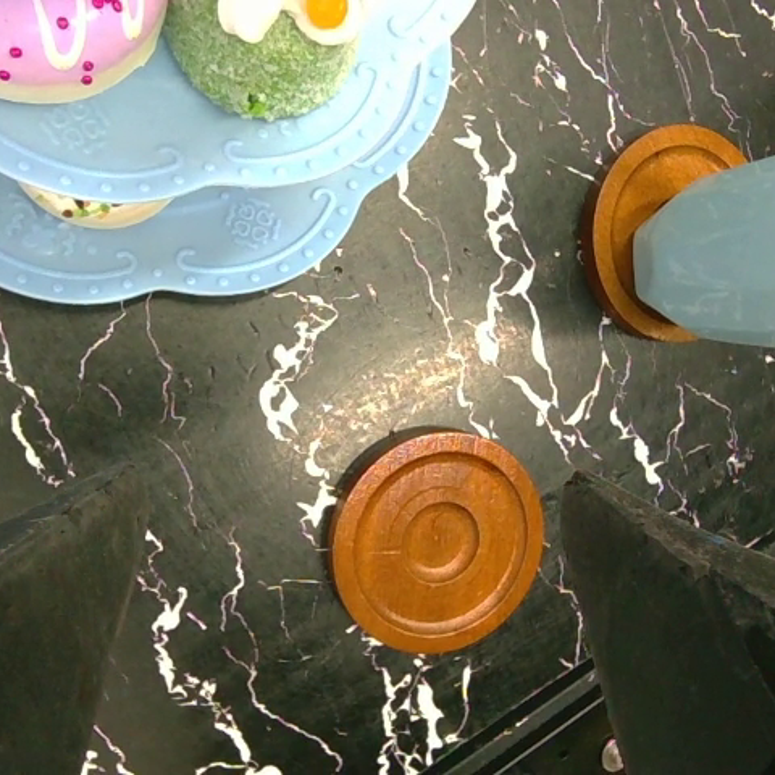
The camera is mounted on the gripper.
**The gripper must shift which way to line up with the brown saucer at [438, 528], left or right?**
Going by the photo, right.

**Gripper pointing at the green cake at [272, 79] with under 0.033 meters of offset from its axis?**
No

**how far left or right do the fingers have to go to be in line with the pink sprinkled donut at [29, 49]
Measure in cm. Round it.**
It's 7 centimeters left.

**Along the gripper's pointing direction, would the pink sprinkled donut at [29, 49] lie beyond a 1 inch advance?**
Yes

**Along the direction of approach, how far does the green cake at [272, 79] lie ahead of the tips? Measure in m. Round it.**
0.10 meters along the approach axis.

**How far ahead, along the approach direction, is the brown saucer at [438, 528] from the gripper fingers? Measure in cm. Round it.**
9 centimeters or so.

